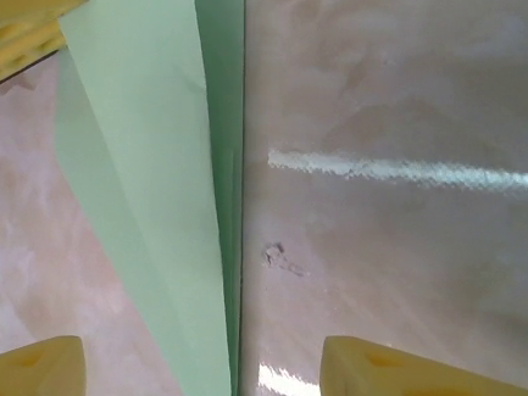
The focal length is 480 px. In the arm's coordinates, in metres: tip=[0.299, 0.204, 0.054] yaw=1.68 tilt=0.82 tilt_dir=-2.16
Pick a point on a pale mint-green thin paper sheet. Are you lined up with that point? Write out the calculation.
Pale mint-green thin paper sheet: at (156, 202)
Going straight down, the gripper lands at: (308, 316)
Gap right in the picture ~ -0.051 m
Gap up in the picture ~ 0.031 m
Picture right, in the arm's axes = (cos(yaw), sin(yaw)) = (cos(1.68), sin(1.68)) = (-0.109, 0.994)
Picture up, in the arm's axes = (-sin(yaw), cos(yaw)) = (-0.994, -0.109)
Move = gap right * picture right + gap up * picture up = -0.051 * (-0.109, 0.994) + 0.031 * (-0.994, -0.109) = (-0.025, -0.054) m
Goal = tip + move = (0.299, 0.204) + (-0.025, -0.054) = (0.274, 0.150) m
Length of the move = sqrt((-0.025)**2 + (-0.054)**2) = 0.060 m
Lined up (within 0.02 m)? 0.060 >= 0.02, so no
